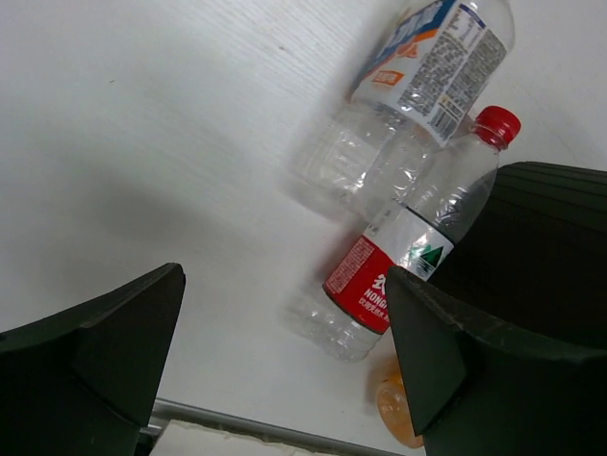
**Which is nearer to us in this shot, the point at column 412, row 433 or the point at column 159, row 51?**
It looks like the point at column 159, row 51 is nearer.

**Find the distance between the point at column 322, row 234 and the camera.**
Estimated at 31.6 cm.

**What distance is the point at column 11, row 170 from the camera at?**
Around 23.1 cm.

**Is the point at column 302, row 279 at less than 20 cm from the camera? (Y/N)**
N

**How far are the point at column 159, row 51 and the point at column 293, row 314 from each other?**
Around 22.9 cm, point to point.

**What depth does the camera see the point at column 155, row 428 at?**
Depth: 33.4 cm.

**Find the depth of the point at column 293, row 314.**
Depth: 33.6 cm.

